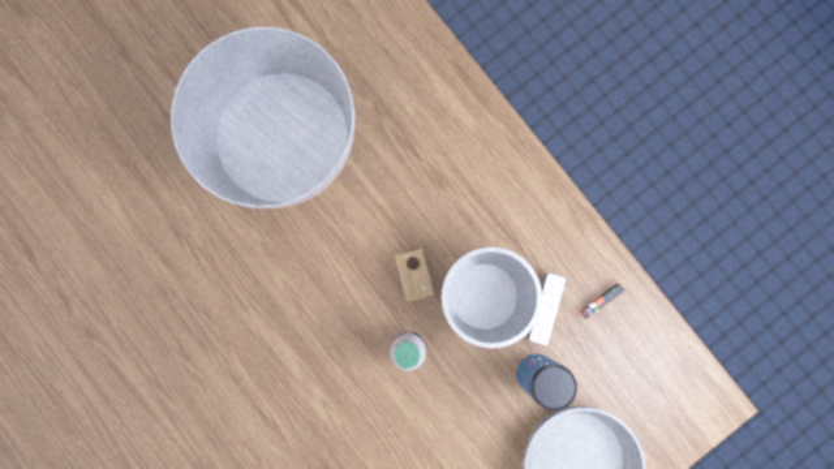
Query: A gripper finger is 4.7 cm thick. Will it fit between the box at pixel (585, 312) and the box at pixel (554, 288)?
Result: No.
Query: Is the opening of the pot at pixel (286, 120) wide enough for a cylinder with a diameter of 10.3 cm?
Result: Yes.
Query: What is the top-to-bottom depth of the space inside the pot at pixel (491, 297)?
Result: 10.0 cm.
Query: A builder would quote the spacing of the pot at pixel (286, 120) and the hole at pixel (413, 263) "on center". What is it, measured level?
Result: 24.5 cm.
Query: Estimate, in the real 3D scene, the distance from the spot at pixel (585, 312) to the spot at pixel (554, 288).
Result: 5.3 cm.
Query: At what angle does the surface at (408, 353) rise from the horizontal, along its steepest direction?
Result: 0°.
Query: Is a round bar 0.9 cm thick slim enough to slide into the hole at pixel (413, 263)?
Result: Yes.
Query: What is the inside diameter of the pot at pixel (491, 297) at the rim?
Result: 10.9 cm.
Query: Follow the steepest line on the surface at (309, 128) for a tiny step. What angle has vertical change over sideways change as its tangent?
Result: 0°.
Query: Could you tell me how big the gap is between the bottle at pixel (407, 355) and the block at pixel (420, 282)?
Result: 3.7 cm.
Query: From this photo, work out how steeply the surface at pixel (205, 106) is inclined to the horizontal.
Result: 79°.
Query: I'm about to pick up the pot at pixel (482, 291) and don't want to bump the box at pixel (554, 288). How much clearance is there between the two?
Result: 1.7 cm.
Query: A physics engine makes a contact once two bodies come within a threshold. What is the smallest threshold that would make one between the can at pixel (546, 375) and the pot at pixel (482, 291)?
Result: 3.6 cm.
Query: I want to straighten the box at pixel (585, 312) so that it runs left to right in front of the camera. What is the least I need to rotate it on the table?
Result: 37°.
